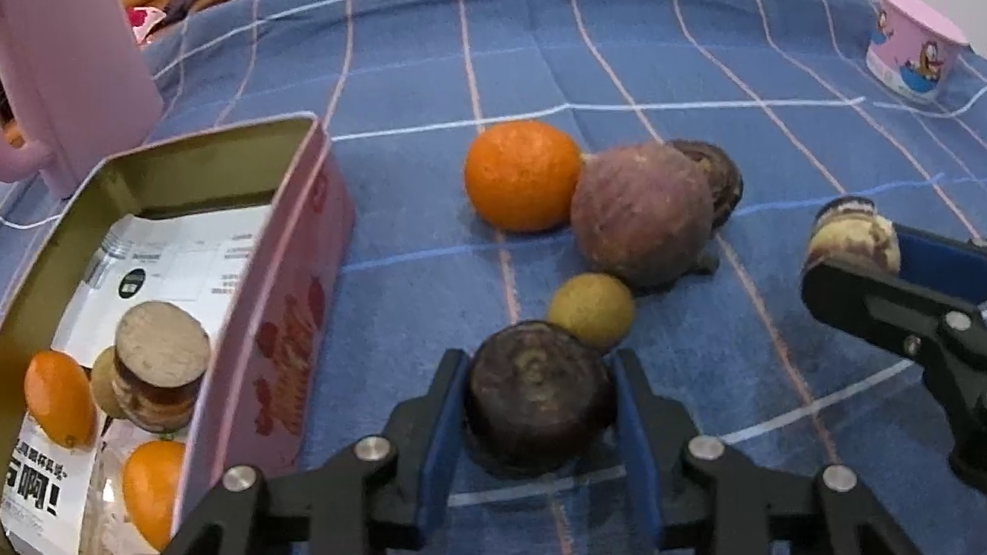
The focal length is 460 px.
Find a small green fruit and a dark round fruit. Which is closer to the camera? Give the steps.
Small green fruit: pixel (591, 310), depth ≈ 13.1 cm
Dark round fruit: pixel (539, 403), depth ≈ 10.3 cm
Depths: 10.3 < 13.1
Answer: dark round fruit
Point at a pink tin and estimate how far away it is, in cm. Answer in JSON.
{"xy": [285, 327], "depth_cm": 11.9}
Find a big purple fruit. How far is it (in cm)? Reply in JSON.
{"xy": [645, 223], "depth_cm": 13.0}
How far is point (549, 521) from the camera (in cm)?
10.6
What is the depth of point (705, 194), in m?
0.135
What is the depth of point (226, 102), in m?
0.269
